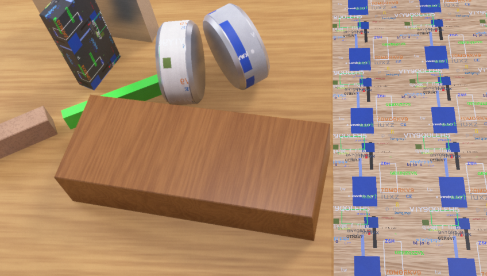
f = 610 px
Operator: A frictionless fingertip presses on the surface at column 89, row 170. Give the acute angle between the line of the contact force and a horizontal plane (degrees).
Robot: About 90 deg
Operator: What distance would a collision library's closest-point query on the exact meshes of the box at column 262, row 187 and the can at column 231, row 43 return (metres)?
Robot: About 0.04 meters
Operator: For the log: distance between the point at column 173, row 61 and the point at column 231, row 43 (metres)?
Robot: About 0.06 meters
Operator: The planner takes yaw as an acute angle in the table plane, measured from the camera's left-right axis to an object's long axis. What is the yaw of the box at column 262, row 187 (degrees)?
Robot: About 13 deg
